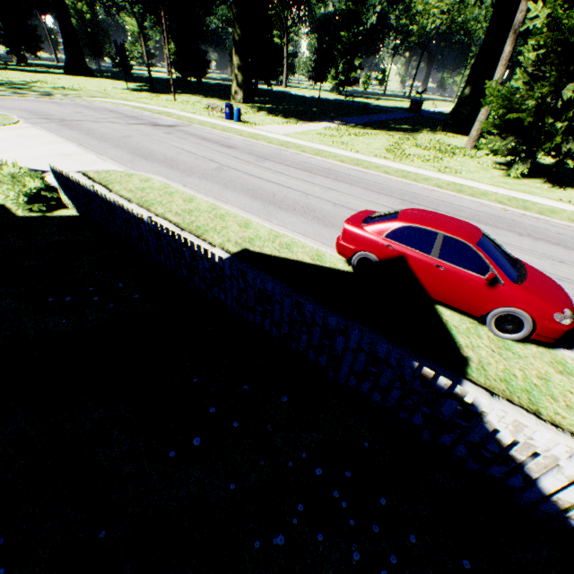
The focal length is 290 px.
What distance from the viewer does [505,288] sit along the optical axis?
5.39 metres

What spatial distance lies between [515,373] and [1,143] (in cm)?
2141

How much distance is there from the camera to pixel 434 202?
40.4ft

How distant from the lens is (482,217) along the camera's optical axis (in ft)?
37.2

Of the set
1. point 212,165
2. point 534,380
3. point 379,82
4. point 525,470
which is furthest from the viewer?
point 379,82

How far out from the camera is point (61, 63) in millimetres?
79125

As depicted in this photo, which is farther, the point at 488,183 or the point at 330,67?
the point at 330,67

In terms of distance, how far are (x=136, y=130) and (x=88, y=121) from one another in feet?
13.4

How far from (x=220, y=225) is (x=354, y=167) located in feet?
32.8

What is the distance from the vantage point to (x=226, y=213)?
938cm

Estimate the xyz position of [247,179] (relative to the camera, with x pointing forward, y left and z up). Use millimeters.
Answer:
(12633, 1717, 4718)

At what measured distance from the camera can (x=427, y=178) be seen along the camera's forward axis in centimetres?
1495

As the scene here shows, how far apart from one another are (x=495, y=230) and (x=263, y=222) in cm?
837

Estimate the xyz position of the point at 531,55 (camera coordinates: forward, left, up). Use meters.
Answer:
(14.95, -12.73, 12.07)

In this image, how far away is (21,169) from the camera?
9.66 metres

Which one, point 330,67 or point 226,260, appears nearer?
point 226,260

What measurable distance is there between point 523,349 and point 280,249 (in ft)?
18.7

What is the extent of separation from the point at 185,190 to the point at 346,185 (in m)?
7.07

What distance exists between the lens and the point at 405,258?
20.3 feet

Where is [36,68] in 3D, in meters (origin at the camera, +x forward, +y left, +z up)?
(55.25, 48.26, 42.04)

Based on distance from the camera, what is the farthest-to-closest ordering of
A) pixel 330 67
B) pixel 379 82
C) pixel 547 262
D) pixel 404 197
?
1. pixel 379 82
2. pixel 330 67
3. pixel 404 197
4. pixel 547 262

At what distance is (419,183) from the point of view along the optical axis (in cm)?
1404

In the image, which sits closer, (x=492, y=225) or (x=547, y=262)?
(x=547, y=262)
